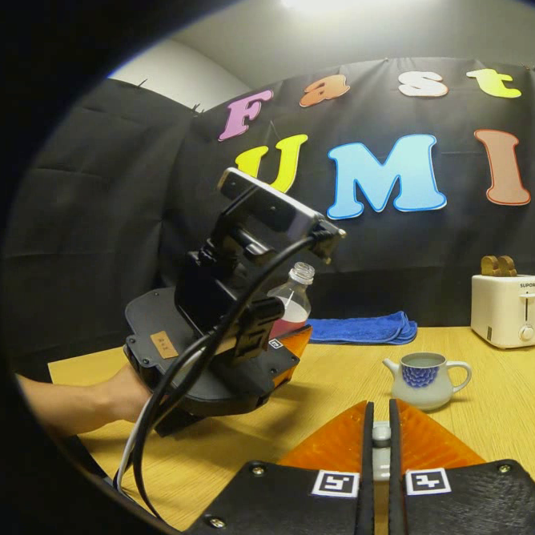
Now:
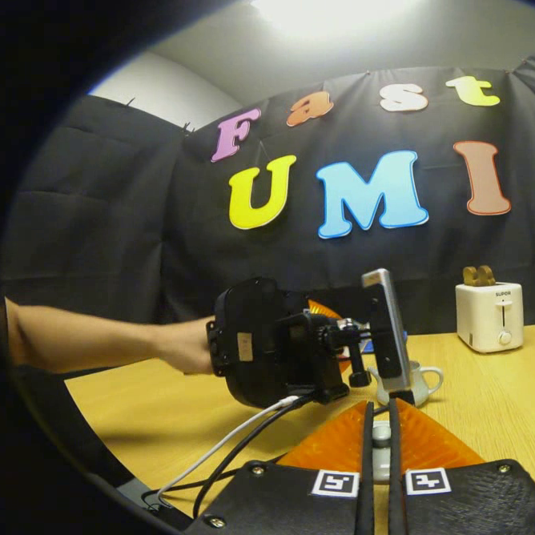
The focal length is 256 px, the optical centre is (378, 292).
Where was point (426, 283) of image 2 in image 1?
[439, 272]
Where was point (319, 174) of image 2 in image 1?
[332, 153]
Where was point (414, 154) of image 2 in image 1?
[433, 139]
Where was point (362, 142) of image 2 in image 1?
[378, 125]
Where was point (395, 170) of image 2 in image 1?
[412, 153]
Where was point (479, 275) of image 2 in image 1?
[499, 265]
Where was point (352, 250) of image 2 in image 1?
[363, 232]
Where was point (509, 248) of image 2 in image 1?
[527, 241]
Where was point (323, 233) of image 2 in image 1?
[332, 214]
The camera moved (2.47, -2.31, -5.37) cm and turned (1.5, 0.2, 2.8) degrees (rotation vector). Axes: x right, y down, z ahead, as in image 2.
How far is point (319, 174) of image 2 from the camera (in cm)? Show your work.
In image 1: (332, 153)
Lens distortion: too large to triangulate
Estimated depth ≈ 77.2 cm
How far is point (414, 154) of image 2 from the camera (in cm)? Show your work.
In image 1: (433, 139)
Lens distortion: too large to triangulate
Estimated depth ≈ 72.1 cm
